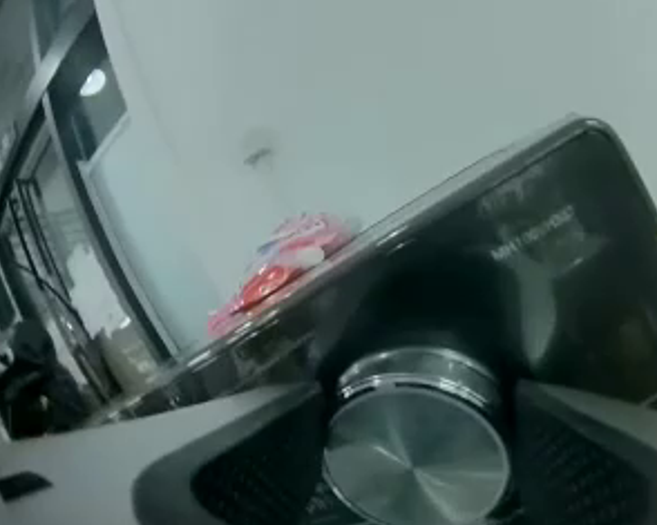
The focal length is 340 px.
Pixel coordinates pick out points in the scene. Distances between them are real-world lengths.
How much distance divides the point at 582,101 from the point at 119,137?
2.06 meters

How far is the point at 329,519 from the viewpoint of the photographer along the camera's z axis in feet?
0.40

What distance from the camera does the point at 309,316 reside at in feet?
0.35

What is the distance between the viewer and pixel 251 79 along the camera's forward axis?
2.991 ft

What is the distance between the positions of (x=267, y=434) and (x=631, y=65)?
0.98 meters

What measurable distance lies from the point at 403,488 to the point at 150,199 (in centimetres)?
187.7

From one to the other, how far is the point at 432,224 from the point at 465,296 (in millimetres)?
23

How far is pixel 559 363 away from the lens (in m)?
0.09

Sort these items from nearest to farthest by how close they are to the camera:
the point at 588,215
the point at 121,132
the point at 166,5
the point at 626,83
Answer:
the point at 588,215, the point at 626,83, the point at 166,5, the point at 121,132

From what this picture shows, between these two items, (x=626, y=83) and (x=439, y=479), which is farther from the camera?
(x=626, y=83)

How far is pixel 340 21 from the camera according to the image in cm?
76.5

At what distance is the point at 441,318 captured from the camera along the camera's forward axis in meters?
0.10

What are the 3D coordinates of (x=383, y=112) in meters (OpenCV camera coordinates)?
(0.125, -0.376, 0.791)

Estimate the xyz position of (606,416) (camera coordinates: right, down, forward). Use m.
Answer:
(0.059, 0.037, 0.055)

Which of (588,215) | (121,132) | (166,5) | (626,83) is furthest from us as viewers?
(121,132)

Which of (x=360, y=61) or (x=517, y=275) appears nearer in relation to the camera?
(x=517, y=275)

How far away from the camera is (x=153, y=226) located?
5.651 feet

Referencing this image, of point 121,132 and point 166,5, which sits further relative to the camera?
point 121,132

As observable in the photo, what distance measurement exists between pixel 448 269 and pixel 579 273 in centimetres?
4.0

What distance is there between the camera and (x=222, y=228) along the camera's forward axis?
3.577ft

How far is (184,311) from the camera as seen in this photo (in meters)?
1.78

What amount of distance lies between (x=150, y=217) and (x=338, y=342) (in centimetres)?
186.6

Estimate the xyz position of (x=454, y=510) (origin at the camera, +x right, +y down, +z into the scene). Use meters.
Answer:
(0.034, 0.079, 0.089)
